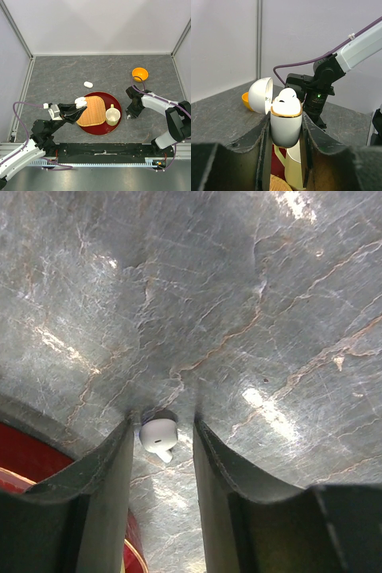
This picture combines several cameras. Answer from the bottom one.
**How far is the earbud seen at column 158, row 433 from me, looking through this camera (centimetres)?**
14.0 centimetres

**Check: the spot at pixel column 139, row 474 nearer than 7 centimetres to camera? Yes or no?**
no

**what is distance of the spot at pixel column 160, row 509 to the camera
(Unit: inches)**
8.0 inches

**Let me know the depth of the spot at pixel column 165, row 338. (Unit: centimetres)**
11.9 centimetres

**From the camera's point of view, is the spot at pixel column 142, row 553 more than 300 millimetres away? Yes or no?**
no

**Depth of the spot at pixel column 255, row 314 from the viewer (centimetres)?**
11.3 centimetres

